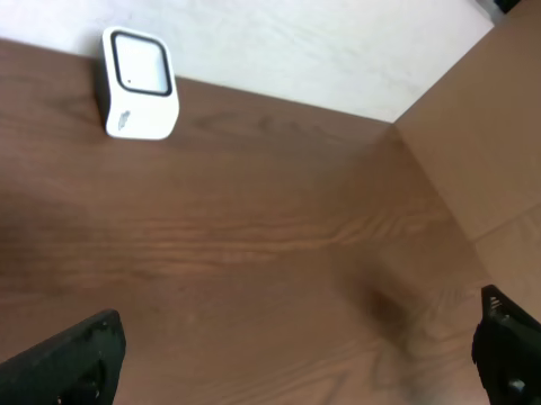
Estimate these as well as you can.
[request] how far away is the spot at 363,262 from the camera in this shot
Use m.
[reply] 0.636 metres
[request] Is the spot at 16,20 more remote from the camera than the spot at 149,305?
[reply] yes
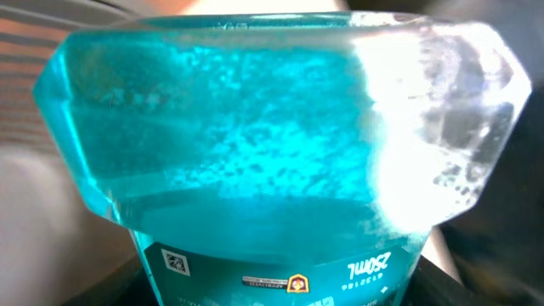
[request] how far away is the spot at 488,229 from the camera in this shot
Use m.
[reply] 0.498 metres
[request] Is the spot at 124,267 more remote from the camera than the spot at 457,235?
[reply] no
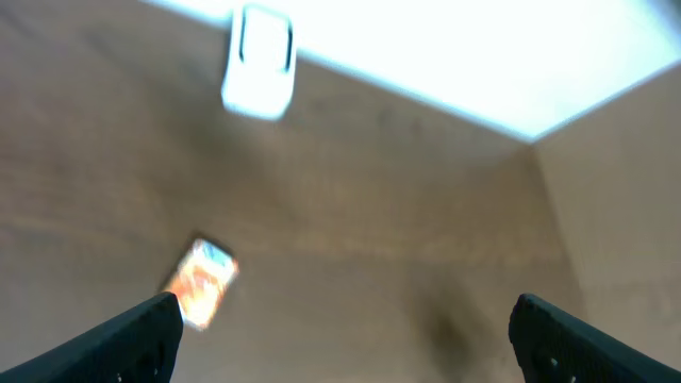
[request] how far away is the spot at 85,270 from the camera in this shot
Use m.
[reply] 0.330 metres
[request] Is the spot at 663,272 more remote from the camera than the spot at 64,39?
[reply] yes
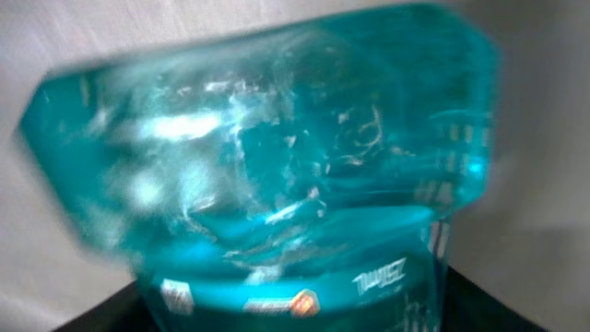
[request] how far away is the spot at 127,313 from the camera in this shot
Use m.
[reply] 0.063 metres
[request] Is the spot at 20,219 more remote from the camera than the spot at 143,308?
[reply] yes
